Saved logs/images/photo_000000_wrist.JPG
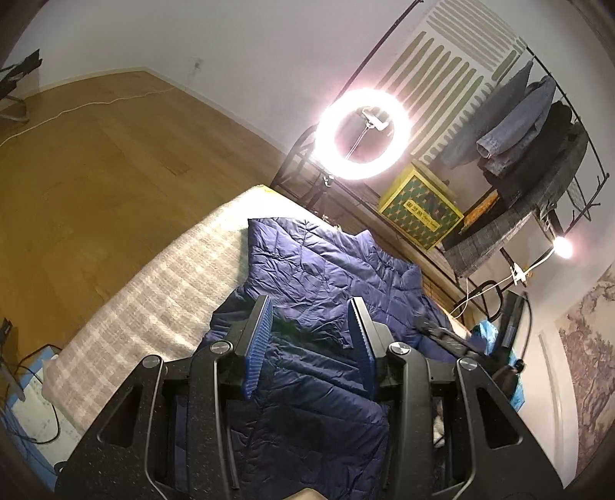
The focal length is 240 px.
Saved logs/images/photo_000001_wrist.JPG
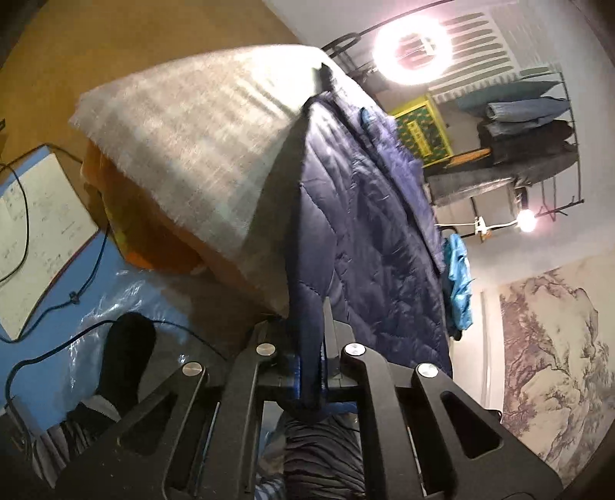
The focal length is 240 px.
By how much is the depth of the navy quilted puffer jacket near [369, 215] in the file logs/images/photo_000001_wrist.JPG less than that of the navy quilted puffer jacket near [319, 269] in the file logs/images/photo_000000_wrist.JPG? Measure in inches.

5.9 in

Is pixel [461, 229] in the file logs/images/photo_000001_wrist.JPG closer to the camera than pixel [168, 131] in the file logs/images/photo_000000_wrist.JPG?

No

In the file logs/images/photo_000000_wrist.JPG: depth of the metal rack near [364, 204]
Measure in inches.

43.1 in

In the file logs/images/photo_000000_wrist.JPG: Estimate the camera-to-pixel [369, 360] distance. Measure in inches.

2.9 in

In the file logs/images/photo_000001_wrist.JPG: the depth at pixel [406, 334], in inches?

13.8 in

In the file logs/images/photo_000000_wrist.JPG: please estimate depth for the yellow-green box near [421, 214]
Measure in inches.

40.0 in

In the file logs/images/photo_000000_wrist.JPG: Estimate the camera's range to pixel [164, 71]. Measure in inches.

57.4 in

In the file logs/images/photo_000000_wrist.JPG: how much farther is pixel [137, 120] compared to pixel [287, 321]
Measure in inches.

25.5 in

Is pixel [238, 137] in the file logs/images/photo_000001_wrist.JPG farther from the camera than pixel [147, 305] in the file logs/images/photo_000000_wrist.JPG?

No

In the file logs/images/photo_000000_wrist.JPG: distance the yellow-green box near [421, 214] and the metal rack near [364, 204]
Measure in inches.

10.9 in

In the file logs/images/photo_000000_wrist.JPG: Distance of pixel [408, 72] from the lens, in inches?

30.3 in

